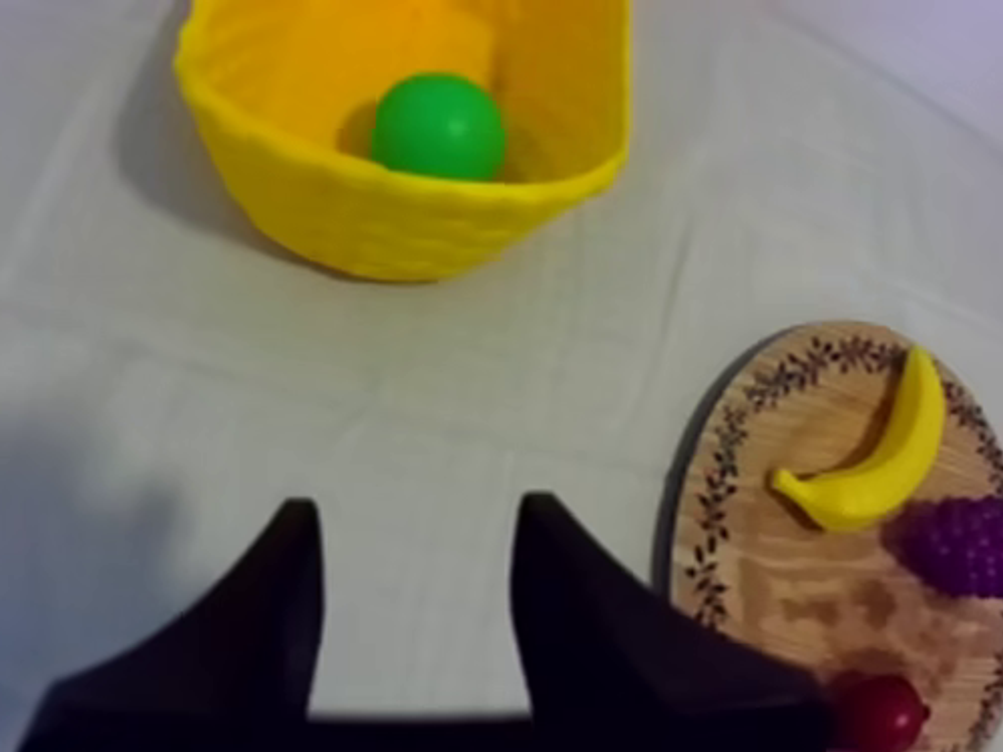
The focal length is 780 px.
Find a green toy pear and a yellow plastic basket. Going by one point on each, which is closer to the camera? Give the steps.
Green toy pear: pixel (437, 125), depth: about 35.2 cm
Yellow plastic basket: pixel (396, 220), depth: about 30.7 cm
Compare the depths: 30.7 < 35.2
Closer: yellow plastic basket
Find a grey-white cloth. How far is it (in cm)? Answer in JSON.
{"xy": [35, 362], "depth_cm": 34.9}
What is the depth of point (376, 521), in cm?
35.9
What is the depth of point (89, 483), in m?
0.338
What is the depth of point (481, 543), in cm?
36.6
